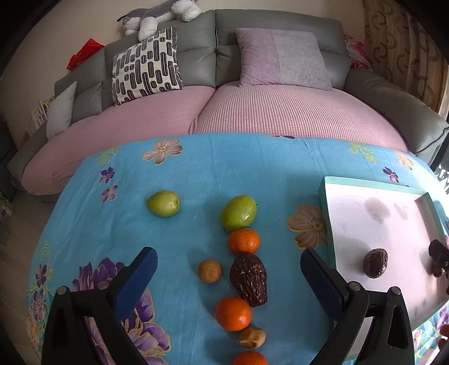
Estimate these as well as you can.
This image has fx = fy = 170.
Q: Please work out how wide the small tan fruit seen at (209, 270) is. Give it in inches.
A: 1.0
